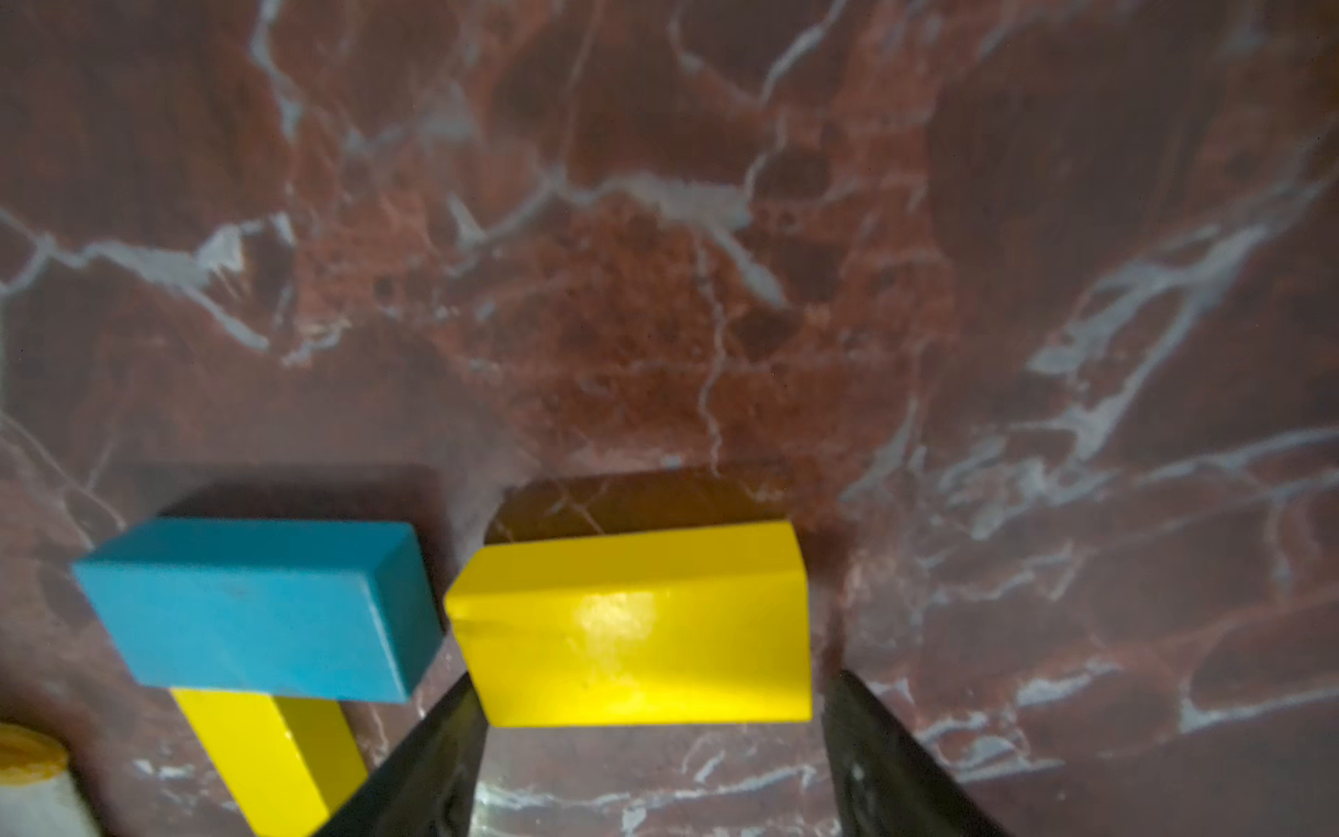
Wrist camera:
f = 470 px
### What is the length of the yellow block located at <657, 626> at its widest or tallest, whichever is longer (centimetres)?
5.8 cm.

### Estimate how far from the lens the yellow block located at <657, 626> is. Measure in centimetres.
7.5 cm.

### Find the distance between the small blue block located at <295, 608> and the camera. Measure in centimetres.
8.4 cm.

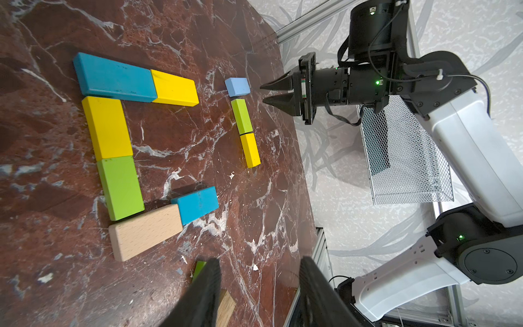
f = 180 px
### Estimate how far from the lens the yellow block located at <175, 87> is. Measure in centimetres.
22.4 cm.

### Find the distance between the green block located at <117, 169> and the camera. Measure in centimetres.
16.0 cm.

